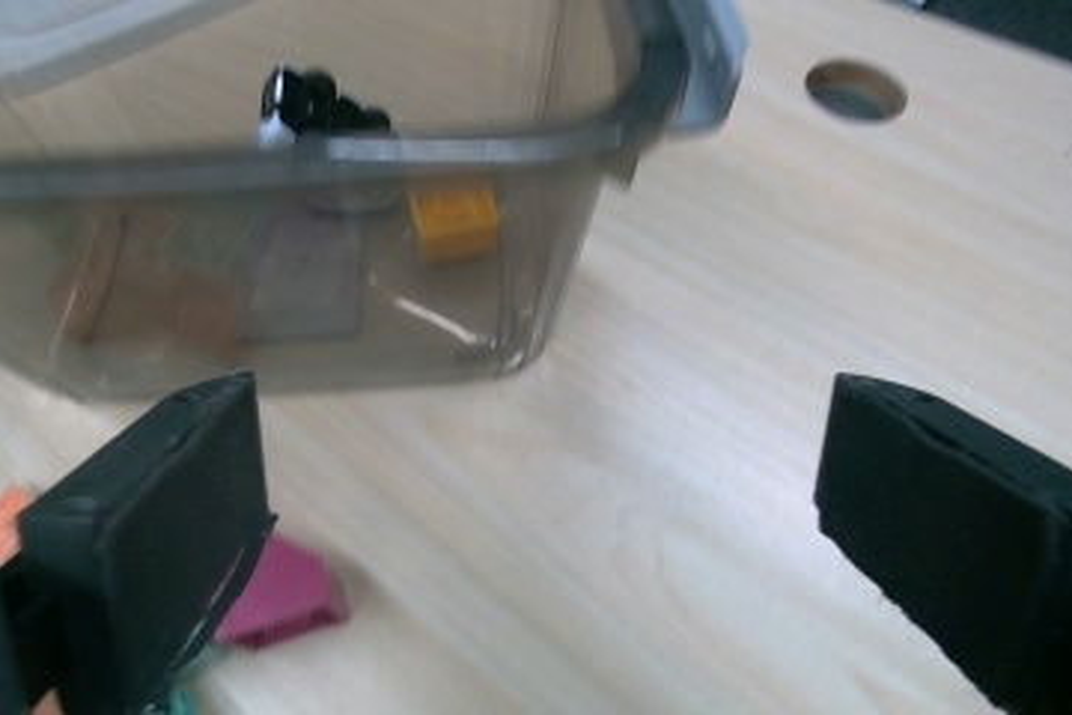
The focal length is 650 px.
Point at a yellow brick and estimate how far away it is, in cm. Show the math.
Location: (451, 213)
Endpoints: (415, 226), (498, 226)
Span in the image = 498 - 415 = 83 px
Actual span: about 2.1 cm
Distance from the camera = focal length * actual span / span in the image = 650 * 2.1 / 83 = 16.4 cm
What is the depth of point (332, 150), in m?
0.126
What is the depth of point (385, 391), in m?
0.244
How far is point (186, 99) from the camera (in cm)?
33.0
